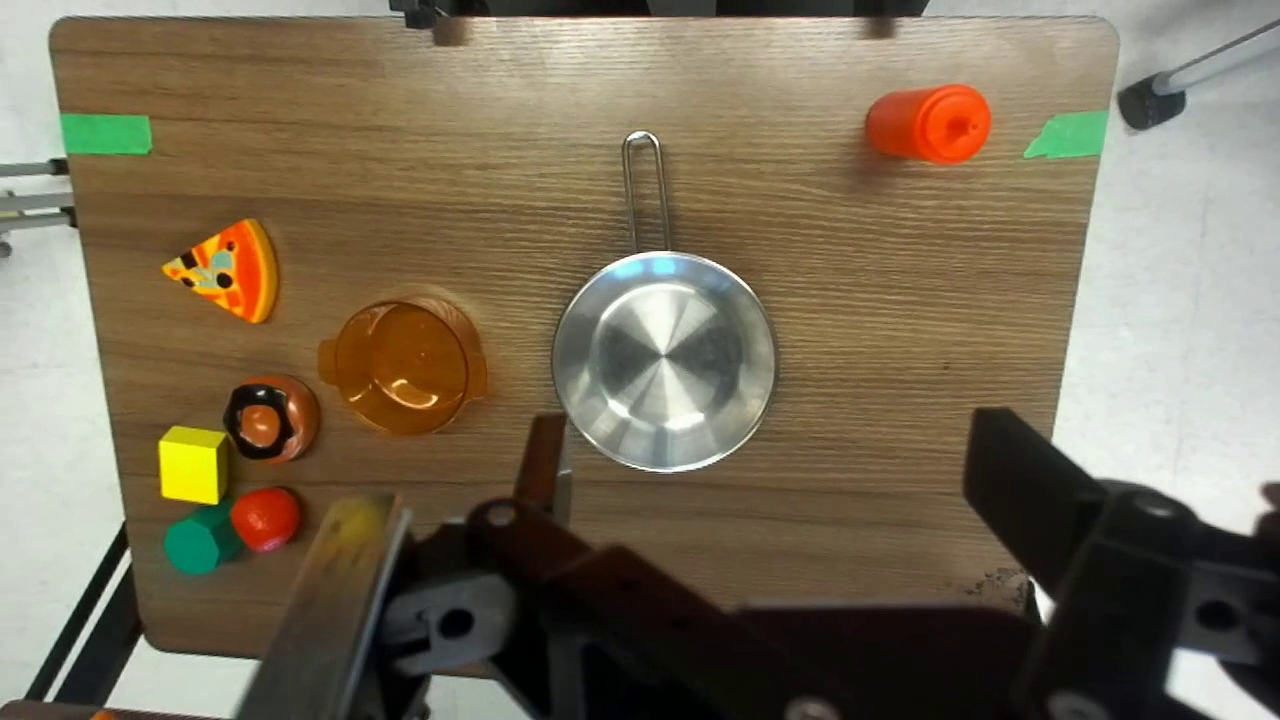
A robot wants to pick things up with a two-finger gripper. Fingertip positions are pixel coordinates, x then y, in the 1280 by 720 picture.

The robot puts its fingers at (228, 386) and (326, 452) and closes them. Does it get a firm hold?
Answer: Yes

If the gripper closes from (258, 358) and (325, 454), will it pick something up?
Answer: Yes

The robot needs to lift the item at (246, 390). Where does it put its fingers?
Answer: [[245, 364], [313, 463]]

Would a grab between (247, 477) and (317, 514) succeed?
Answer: Yes

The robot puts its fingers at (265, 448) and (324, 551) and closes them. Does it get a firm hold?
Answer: No

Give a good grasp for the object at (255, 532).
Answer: [[257, 474], [295, 545]]

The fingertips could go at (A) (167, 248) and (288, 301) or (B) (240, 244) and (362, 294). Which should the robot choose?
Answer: A

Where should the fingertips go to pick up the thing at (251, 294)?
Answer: [[216, 215], [260, 338]]

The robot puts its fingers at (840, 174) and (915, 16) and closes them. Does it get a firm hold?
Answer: No

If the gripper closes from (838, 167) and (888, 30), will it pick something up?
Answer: No

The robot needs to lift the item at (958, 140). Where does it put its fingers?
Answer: [[925, 68], [935, 185]]

